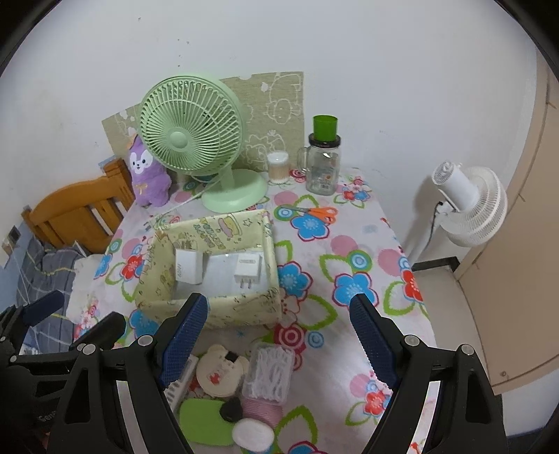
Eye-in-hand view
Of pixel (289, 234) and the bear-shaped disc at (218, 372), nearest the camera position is the bear-shaped disc at (218, 372).
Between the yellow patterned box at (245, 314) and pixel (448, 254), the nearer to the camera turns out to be the yellow patterned box at (245, 314).
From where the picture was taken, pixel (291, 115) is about 492 millimeters away.
